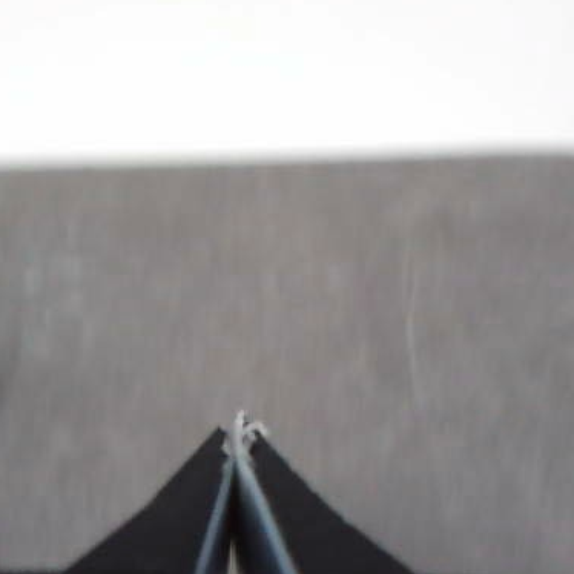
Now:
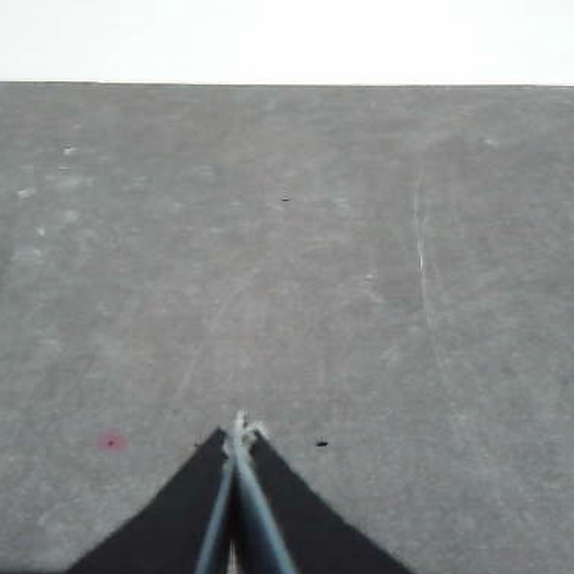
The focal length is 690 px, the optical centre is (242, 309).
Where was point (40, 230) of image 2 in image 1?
[46, 317]
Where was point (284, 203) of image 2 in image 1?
[279, 279]
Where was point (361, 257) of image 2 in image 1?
[353, 335]
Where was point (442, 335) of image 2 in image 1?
[432, 415]
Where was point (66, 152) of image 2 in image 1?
[69, 236]
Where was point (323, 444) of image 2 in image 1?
hidden
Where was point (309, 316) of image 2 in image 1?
[304, 399]
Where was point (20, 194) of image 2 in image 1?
[26, 280]
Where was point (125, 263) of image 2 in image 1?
[128, 348]
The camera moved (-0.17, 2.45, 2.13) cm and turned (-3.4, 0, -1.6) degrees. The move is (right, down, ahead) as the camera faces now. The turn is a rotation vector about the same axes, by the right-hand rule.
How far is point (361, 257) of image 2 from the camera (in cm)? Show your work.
Same point in image 1: (353, 335)
Lens distortion: small
With the camera's turn undone = (353, 335) rotated by (3.4, 0, 1.6) degrees = (353, 297)
Disparity in y = 297 - 257 = 40 px
Pixels from centre = 297 - 309 = -12 px
Depth = (focal length * move down - pixels from centre * move ahead) / disparity = (690 * 2.45 - (-12) * 2.13) / 40 = (1690.5 - (-25.56)) / 40 = 1716.06 / 40 = 42.9 cm
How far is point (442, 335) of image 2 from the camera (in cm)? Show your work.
Same point in image 1: (432, 415)
Lens distortion: small
With the camera's turn undone = (432, 415) rotated by (3.4, 0, 1.6) degrees = (428, 379)
Disparity in y = 379 - 335 = 44 px
Pixels from centre = 379 - 309 = 70 px
Depth = (focal length * move down - pixels from centre * move ahead) / disparity = (690 * 2.45 - 70 * 2.13) / 44 = (1690.5 - 149.1) / 44 = 1541.4 / 44 = 35.0 cm
